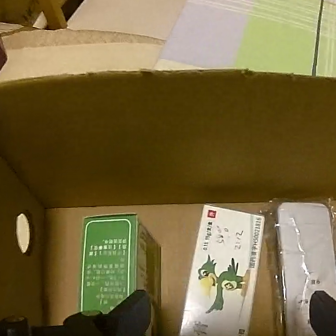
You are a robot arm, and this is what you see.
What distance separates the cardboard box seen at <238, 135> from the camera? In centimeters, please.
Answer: 16.5 cm.
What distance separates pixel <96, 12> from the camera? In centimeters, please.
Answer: 86.7 cm.
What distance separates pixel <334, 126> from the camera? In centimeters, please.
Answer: 15.5 cm.
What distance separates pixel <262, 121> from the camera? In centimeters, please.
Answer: 15.5 cm.
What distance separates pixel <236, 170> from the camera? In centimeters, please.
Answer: 19.6 cm.
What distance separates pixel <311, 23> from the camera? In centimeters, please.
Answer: 33.5 cm.
